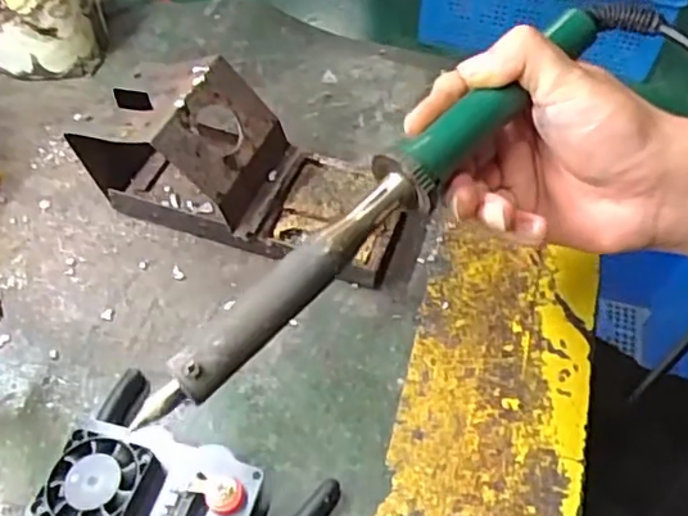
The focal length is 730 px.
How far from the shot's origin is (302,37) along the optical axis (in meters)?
0.53

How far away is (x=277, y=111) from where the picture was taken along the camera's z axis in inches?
19.56

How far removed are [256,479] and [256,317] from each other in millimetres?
81

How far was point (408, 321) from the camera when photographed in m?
0.39

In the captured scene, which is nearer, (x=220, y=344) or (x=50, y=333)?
(x=220, y=344)

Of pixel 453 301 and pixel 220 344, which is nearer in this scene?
pixel 220 344

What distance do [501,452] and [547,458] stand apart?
0.02 metres

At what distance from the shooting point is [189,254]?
1.345 feet

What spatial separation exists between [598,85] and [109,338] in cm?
26.5

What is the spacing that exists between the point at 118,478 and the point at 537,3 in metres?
1.49

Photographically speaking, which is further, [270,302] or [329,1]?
[329,1]

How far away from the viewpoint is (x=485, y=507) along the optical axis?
329 mm

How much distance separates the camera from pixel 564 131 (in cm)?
31.1

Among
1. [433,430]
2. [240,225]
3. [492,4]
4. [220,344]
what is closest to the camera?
[220,344]

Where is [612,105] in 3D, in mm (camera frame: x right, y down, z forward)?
(112, -64, 304)

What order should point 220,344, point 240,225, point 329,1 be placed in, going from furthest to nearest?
point 329,1, point 240,225, point 220,344

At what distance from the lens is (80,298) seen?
0.39m

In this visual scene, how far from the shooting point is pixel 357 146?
0.47 metres

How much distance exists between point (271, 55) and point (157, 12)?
101mm

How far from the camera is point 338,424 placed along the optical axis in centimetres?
35.2

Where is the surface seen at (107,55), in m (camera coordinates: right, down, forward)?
(-0.167, -0.143, 0.514)

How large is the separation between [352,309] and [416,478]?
98mm

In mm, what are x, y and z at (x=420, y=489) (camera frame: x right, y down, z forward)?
(35, 106, 334)
